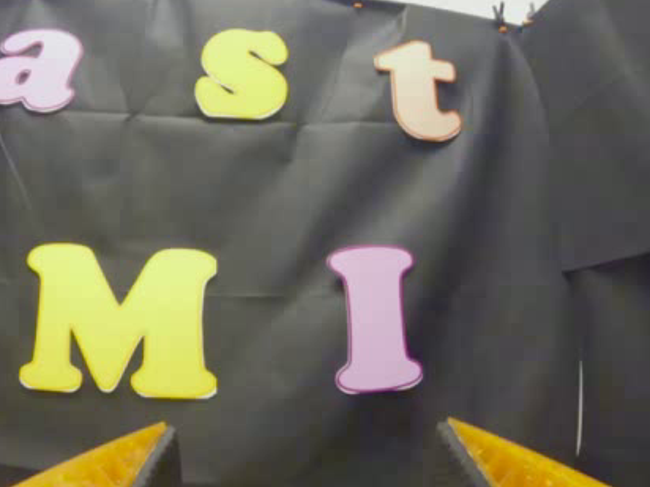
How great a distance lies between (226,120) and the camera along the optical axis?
39.00 inches

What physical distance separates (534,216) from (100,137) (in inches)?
36.08

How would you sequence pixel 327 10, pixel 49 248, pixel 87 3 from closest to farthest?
pixel 49 248 → pixel 87 3 → pixel 327 10

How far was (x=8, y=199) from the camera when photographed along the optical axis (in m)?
0.838

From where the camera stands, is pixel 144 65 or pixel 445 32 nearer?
pixel 144 65

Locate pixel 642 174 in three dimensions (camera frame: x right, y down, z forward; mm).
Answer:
(589, -141, 793)

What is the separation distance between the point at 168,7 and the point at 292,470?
1157mm

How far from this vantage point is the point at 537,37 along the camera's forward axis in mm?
1121

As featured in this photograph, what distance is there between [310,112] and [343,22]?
323 millimetres

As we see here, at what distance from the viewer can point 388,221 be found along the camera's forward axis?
98.0 cm

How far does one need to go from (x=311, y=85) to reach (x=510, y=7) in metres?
0.715

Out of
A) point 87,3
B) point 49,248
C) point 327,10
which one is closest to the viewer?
point 49,248

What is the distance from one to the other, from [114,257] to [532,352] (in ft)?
2.700

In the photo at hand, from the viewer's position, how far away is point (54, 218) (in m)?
0.856

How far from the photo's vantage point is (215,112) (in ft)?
3.233

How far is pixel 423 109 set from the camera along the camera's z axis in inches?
42.16

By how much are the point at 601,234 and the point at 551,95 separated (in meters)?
0.418

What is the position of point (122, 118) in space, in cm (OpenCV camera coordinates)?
(-41.2, -28.8, 94.5)

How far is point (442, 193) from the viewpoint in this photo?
1007 millimetres

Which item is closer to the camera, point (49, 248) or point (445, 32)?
point (49, 248)

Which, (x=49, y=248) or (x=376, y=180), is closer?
(x=49, y=248)

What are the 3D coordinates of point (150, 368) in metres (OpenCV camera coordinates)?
(-0.300, 0.248, 0.819)

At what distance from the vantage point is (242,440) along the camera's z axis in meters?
0.812
